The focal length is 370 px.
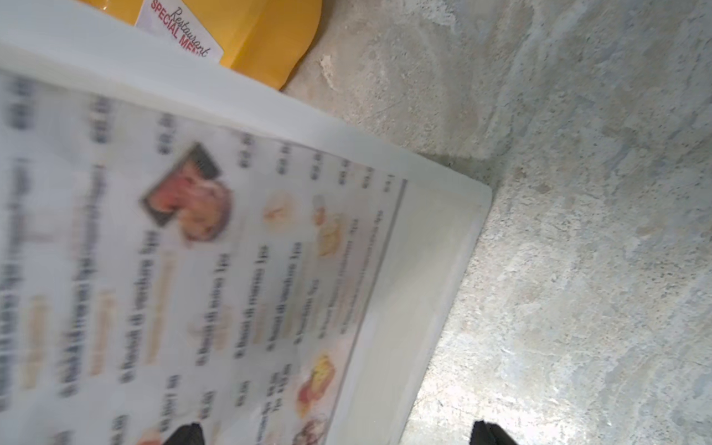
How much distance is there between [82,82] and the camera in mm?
68

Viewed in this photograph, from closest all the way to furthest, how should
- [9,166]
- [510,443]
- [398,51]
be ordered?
[9,166] < [510,443] < [398,51]

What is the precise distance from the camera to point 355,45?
0.801 feet

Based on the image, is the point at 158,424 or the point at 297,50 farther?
the point at 297,50

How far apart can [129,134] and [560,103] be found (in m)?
0.20

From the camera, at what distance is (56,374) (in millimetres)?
77

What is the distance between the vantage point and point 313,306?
0.13 m

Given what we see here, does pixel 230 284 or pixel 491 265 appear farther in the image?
pixel 491 265

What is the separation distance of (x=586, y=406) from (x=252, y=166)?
0.648 feet

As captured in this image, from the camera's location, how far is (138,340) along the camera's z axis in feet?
0.29

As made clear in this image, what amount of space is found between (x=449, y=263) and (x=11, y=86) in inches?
7.12

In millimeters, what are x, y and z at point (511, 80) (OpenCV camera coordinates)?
(82, -70, 209)

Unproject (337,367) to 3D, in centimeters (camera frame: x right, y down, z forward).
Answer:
(-0.8, 5.7, 15.5)

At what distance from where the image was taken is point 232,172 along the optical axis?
9.4 cm

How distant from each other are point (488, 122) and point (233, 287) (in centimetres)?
16.6

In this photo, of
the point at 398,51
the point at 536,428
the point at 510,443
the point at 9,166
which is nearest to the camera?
the point at 9,166

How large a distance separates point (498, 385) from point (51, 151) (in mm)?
218

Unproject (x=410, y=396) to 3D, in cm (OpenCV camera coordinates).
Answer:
(3.1, 9.4, 21.8)

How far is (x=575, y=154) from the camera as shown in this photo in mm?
196

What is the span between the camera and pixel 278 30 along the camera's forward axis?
0.735ft

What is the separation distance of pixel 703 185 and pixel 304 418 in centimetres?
19.8

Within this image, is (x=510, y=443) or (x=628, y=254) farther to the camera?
(x=628, y=254)

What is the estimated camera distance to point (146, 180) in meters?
0.08
